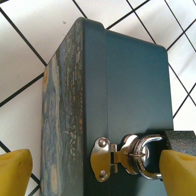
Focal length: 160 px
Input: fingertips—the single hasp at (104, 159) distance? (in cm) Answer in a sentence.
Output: The distance from the fingertips to the single hasp at (104, 159) is 1.0 centimeters.
